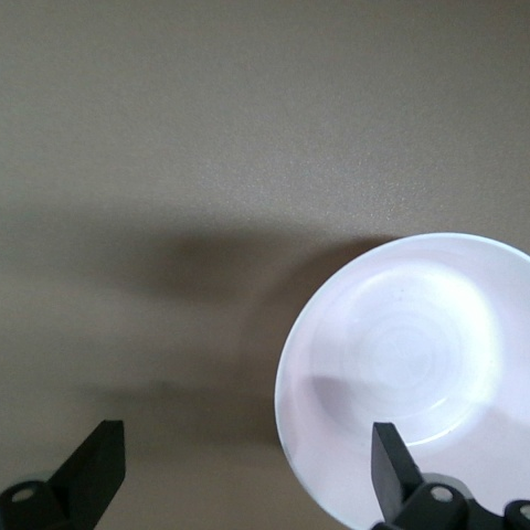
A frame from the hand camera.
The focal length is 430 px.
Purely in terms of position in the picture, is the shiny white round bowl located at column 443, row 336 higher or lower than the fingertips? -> higher
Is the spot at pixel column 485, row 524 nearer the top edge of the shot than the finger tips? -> no
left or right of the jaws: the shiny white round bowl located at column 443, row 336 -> right
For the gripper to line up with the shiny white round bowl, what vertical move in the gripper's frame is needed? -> up by 3.0 cm
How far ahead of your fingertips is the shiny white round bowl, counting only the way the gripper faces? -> about 3.0 cm
